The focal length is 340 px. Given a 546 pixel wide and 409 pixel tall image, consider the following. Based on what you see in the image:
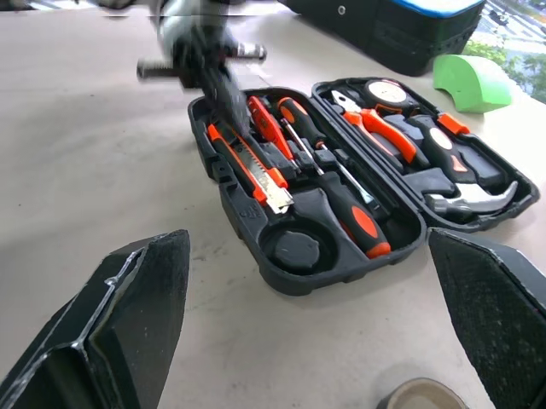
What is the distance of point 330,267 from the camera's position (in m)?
0.242

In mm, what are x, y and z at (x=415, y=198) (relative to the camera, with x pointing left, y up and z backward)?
(-124, 7, -282)

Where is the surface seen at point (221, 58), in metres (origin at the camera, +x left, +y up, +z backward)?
(0.043, 0.134, -0.299)

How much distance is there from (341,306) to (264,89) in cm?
25.6

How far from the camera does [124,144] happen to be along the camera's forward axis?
335mm

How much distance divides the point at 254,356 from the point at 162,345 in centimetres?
14.6

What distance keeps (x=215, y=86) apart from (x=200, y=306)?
0.188 meters

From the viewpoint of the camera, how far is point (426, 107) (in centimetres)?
42.4

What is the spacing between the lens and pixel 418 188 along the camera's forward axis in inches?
11.88

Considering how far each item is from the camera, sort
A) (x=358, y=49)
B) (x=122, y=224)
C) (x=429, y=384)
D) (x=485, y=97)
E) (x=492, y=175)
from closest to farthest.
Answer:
(x=429, y=384), (x=122, y=224), (x=492, y=175), (x=485, y=97), (x=358, y=49)

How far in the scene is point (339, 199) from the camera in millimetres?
275

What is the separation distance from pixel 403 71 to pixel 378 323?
0.464m

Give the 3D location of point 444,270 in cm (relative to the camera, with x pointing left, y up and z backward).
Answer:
(-4.9, -1.8, -9.4)

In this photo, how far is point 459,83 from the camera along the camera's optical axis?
484mm

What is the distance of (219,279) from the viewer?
242 millimetres

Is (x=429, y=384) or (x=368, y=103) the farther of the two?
(x=368, y=103)

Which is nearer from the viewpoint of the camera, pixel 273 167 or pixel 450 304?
pixel 450 304

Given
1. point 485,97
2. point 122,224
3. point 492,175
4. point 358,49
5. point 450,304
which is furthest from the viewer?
point 358,49

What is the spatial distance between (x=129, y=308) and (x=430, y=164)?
14.06 inches

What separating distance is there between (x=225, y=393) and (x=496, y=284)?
17.2 cm

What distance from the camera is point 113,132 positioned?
0.348 meters

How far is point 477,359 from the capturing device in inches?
3.06

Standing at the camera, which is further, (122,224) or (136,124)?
(136,124)
